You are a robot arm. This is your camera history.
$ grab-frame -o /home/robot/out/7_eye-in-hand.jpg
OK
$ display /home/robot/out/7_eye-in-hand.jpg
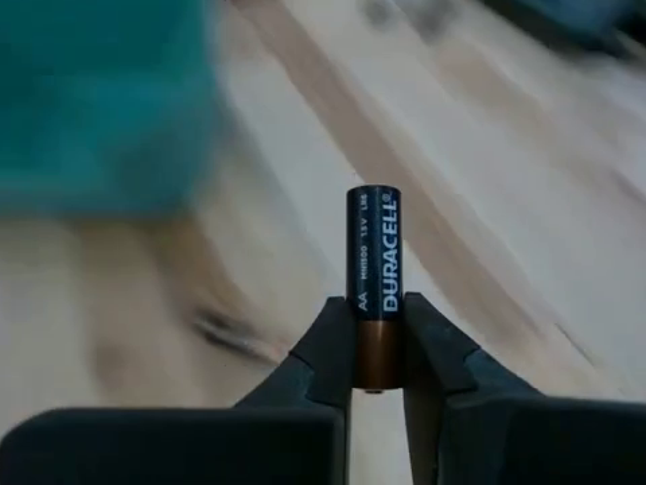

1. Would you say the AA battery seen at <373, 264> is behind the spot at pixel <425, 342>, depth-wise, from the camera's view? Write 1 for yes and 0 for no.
1
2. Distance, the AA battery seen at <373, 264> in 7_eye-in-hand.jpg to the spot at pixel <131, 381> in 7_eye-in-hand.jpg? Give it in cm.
about 16.6 centimeters
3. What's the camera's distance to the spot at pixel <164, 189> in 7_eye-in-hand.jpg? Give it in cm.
about 23.1 centimeters
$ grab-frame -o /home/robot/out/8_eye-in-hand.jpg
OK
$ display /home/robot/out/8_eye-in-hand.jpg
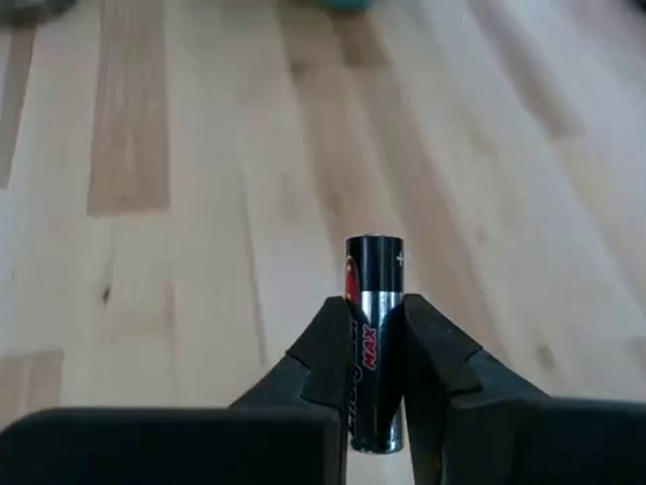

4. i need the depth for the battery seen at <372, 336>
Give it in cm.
about 9.4 centimeters
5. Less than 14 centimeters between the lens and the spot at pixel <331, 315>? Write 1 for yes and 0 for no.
1
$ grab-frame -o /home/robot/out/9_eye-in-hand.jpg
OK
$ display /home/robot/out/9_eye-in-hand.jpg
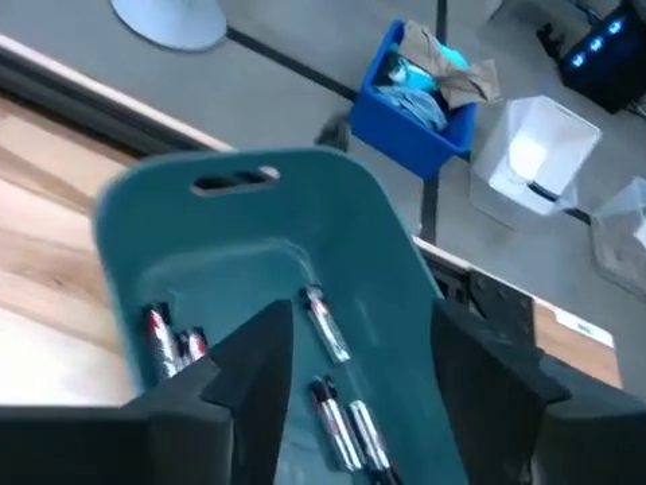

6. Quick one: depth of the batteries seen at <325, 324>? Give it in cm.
about 25.0 centimeters
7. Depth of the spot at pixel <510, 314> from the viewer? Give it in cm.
about 30.7 centimeters
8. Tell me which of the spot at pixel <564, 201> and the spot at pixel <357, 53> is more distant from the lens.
the spot at pixel <357, 53>
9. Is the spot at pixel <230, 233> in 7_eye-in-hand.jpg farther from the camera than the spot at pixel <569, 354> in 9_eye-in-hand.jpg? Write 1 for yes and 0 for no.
0
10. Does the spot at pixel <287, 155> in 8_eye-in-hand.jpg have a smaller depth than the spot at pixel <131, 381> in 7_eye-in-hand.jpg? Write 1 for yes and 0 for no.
0
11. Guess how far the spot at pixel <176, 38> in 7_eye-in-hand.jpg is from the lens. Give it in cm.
about 28.7 centimeters
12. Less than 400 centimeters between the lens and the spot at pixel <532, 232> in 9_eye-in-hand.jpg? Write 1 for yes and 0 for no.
1
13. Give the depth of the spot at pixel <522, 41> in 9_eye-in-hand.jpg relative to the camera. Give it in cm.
about 282.0 centimeters
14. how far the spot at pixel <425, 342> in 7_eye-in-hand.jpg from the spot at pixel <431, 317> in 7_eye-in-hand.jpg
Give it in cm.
about 1.3 centimeters
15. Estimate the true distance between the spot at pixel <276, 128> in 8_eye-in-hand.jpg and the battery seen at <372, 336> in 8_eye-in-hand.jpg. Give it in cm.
about 22.4 centimeters
